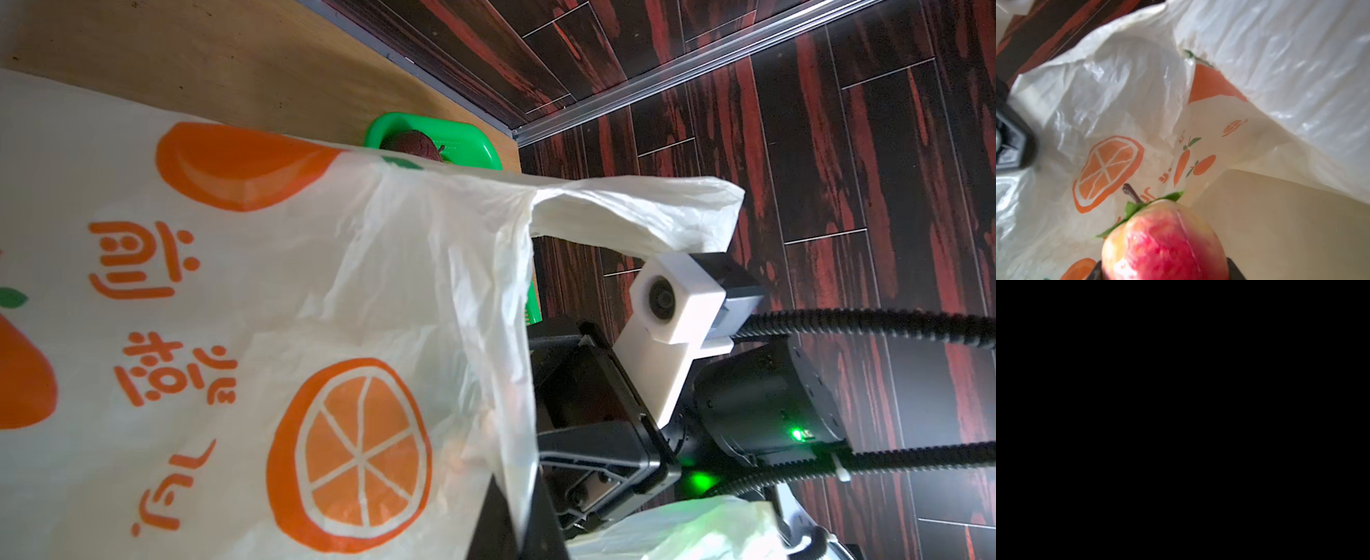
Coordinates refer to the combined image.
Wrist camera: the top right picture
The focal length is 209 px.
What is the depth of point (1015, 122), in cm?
9.8
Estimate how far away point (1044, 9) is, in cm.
46.4
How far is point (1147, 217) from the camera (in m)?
0.09
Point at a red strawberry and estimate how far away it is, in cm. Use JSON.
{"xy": [1165, 267], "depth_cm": 7.2}
